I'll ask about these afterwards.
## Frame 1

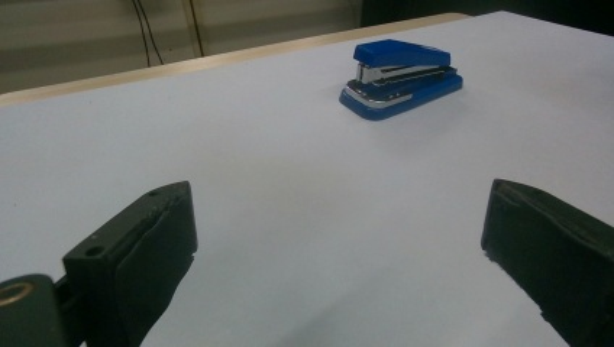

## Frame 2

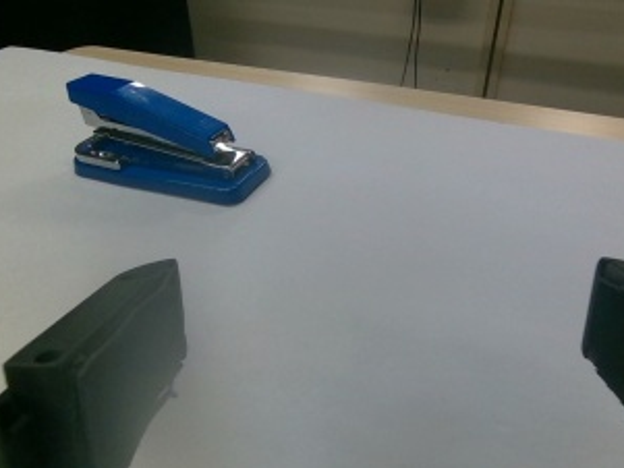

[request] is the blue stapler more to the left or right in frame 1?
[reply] Right.
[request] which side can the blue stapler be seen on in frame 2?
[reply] Left.
